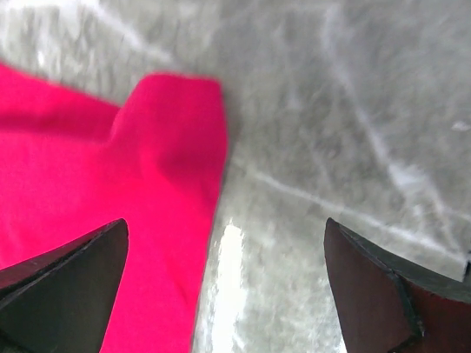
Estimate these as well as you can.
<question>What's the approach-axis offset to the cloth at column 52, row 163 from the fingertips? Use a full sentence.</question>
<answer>The cloth at column 52, row 163 lies ahead of the gripper tips, along the gripper axis, by 59 mm.</answer>
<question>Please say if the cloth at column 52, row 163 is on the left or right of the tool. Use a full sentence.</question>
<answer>Measured against the claw, the cloth at column 52, row 163 lies left.</answer>
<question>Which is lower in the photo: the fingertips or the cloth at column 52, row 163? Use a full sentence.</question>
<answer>In the photo, the fingertips appear lower than the cloth at column 52, row 163.</answer>
